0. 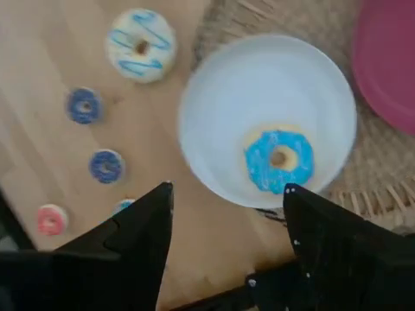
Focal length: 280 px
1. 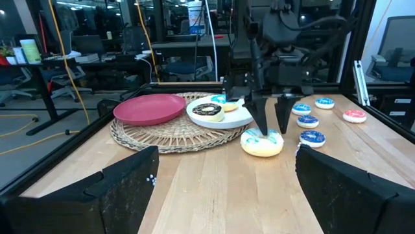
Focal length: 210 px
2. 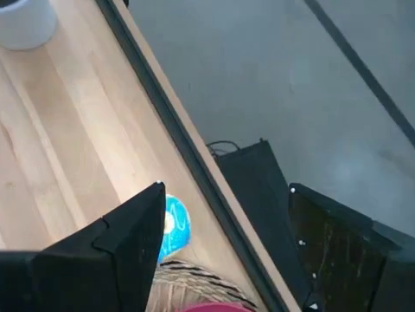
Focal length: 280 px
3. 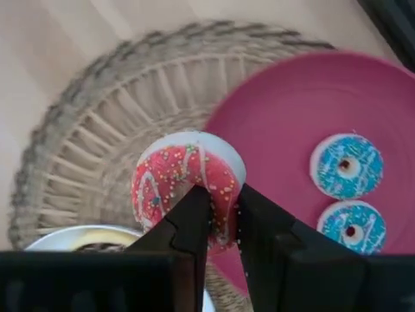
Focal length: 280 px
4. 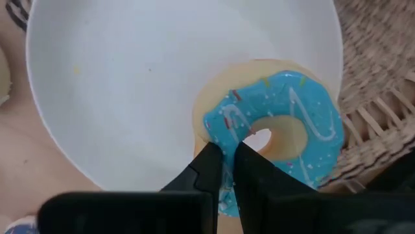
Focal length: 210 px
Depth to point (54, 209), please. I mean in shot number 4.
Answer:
about 34 mm
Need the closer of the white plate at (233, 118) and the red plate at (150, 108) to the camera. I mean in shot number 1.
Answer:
the white plate
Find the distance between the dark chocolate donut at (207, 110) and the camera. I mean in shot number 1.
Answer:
about 532 mm
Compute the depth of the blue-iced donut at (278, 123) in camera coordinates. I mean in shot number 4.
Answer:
about 96 mm
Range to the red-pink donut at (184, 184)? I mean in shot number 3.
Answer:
about 98 mm
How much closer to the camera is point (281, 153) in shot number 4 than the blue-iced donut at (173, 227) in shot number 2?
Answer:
233 mm
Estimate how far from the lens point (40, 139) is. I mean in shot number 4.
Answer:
about 174 mm
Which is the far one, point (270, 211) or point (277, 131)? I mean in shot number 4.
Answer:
point (277, 131)
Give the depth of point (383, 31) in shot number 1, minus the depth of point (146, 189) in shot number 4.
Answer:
1420 mm
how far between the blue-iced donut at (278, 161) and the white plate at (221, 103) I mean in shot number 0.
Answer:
about 96 mm
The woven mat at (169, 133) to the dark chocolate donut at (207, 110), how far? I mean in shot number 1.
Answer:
about 112 mm
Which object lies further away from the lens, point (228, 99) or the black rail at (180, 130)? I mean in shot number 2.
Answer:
point (228, 99)
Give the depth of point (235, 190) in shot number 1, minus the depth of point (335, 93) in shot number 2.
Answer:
-1183 mm
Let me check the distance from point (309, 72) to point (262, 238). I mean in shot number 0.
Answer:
about 217 mm
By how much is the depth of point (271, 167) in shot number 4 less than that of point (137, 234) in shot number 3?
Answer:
143 mm
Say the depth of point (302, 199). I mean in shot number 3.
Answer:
about 226 mm
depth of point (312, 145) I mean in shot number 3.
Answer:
about 220 mm
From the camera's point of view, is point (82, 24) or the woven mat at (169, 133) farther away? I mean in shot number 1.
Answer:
point (82, 24)
